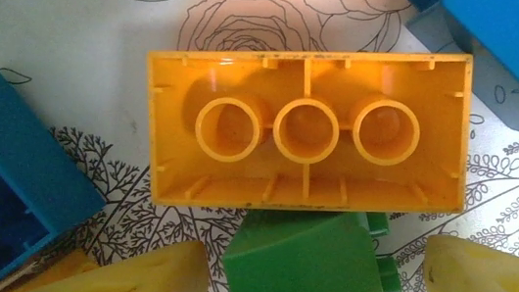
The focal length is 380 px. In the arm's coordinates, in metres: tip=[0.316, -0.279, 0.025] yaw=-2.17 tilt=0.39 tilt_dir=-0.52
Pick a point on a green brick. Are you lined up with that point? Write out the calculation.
Green brick: pixel (306, 284)
Spot straight below the gripper: (316, 256)
Offset right in the image: about -0.001 m
Offset up in the image: about 0.002 m
Image right, in the arm's axes = (cos(yaw), sin(yaw)) = (cos(-2.17), sin(-2.17)) = (-0.564, -0.826)
Image up, in the arm's axes = (-sin(yaw), cos(yaw)) = (0.826, -0.564)
Move = offset right * image right + offset up * image up = -0.001 * (-0.564, -0.826) + 0.002 * (0.826, -0.564) = (0.002, 0.000) m
New position = tip + move = (0.316, -0.279) + (0.002, 0.000) = (0.318, -0.279) m
Length of the move = sqrt(0.002^2 + 0.000^2) = 0.002 m
Lined up (within 0.02 m)? 0.002 < 0.02, so yes
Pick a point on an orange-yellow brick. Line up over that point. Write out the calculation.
Orange-yellow brick: pixel (310, 132)
Spot straight below the gripper: (316, 256)
Offset right in the image: about -0.001 m
Offset up in the image: about 0.031 m
Image right, in the arm's axes = (cos(yaw), sin(yaw)) = (cos(-2.17), sin(-2.17)) = (-0.564, -0.826)
Image up, in the arm's axes = (-sin(yaw), cos(yaw)) = (0.826, -0.564)
Move = offset right * image right + offset up * image up = -0.001 * (-0.564, -0.826) + 0.031 * (0.826, -0.564) = (0.026, -0.017) m
New position = tip + move = (0.316, -0.279) + (0.026, -0.017) = (0.342, -0.296) m
Length of the move = sqrt(0.026^2 + (-0.017)^2) = 0.031 m
Lined up before the move (within 0.02 m)? 0.031 >= 0.02, so no
